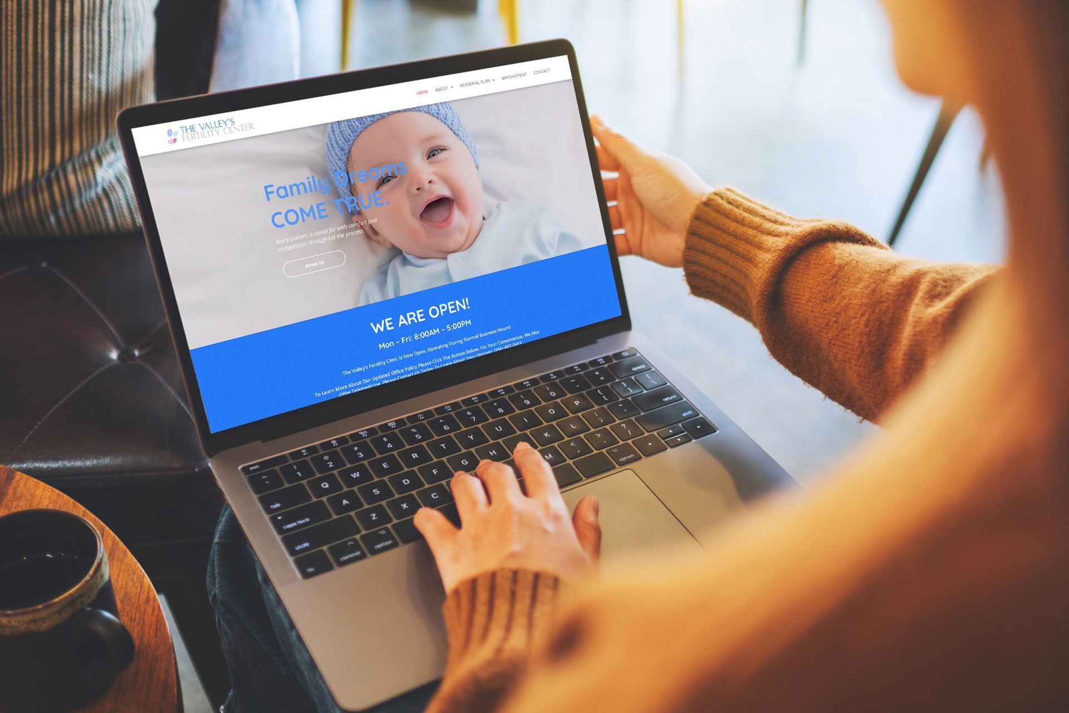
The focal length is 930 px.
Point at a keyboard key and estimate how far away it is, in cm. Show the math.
Position in the image: (320, 536)
Opposite edges: (283, 546), (356, 524)
Size in pixels = sqrt((356 - 283)**2 + (546 - 524)**2) = 76 px
True size ~ 4.2 cm
Depth = focal length * true size / size in pixels = 930 * 4.2 / 76 = 51.4 cm
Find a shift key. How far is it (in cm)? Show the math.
Position in the image: (666, 416)
Opposite edges: (636, 422), (696, 409)
Size in pixels = sqrt((696 - 636)**2 + (422 - 409)**2) = 61 px
True size ~ 4.0 cm
Depth = focal length * true size / size in pixels = 930 * 4.0 / 61 = 61.0 cm
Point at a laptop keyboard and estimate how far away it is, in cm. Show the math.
Position in the image: (460, 436)
Opposite edges: (267, 516), (678, 391)
Size in pixels = sqrt((678 - 267)**2 + (516 - 391)**2) = 430 px
True size ~ 26.3 cm
Depth = focal length * true size / size in pixels = 930 * 26.3 / 430 = 56.9 cm
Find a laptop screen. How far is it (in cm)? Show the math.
Position in the image: (376, 232)
Opposite edges: (171, 279), (594, 189)
Size in pixels = sqrt((594 - 171)**2 + (279 - 189)**2) = 432 px
True size ~ 27.3 cm
Depth = focal length * true size / size in pixels = 930 * 27.3 / 432 = 58.8 cm
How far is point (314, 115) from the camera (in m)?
0.568
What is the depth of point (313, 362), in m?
0.574
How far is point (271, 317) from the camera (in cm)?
56.1
